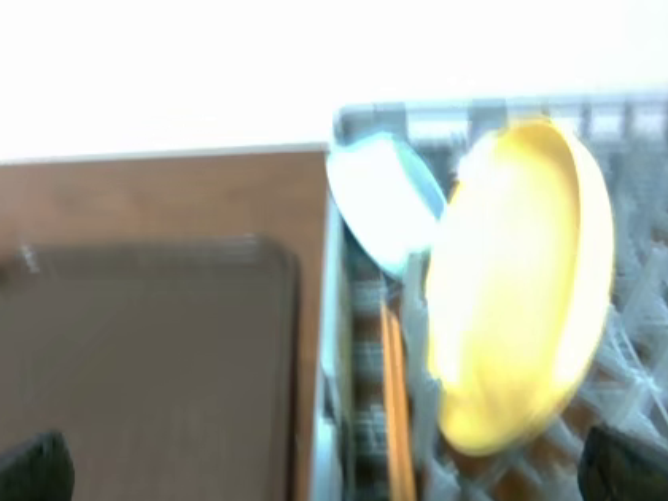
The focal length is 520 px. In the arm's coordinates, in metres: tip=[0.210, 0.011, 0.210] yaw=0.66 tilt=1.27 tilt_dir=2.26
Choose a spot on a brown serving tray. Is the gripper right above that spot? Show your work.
Brown serving tray: pixel (120, 344)
Where the gripper would land: below the picture
Offset right in the picture ≈ -0.179 m
Offset up in the picture ≈ 0.229 m
Picture right, in the arm's axes = (cos(yaw), sin(yaw)) = (cos(0.66), sin(0.66)) = (0.790, 0.613)
Picture up, in the arm's axes = (-sin(yaw), cos(yaw)) = (-0.613, 0.790)
Move = offset right × picture right + offset up × picture up = -0.179 × (0.790, 0.613) + 0.229 × (-0.613, 0.790) = (-0.282, 0.071) m
Target = tip + move = (0.210, 0.011) + (-0.282, 0.071) = (-0.072, 0.082) m
Distance to move = √((-0.282)² + 0.071²) = 0.291 m
Lined up (within 0.02 m)? 0.291 ≥ 0.02, so no
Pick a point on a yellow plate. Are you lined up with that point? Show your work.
Yellow plate: pixel (519, 279)
Where the gripper would land: below the picture
Offset right in the picture ≈ 0.108 m
Offset up in the picture ≈ 0.180 m
Picture right, in the arm's axes = (cos(yaw), sin(yaw)) = (cos(0.66), sin(0.66)) = (0.790, 0.613)
Picture up, in the arm's axes = (-sin(yaw), cos(yaw)) = (-0.613, 0.790)
Move = offset right × picture right + offset up × picture up = 0.108 × (0.790, 0.613) + 0.180 × (-0.613, 0.790) = (-0.025, 0.208) m
Target = tip + move = (0.210, 0.011) + (-0.025, 0.208) = (0.185, 0.219) m
Distance to move = √((-0.025)² + 0.208²) = 0.209 m
Lined up (within 0.02 m)? 0.209 ≥ 0.02, so no
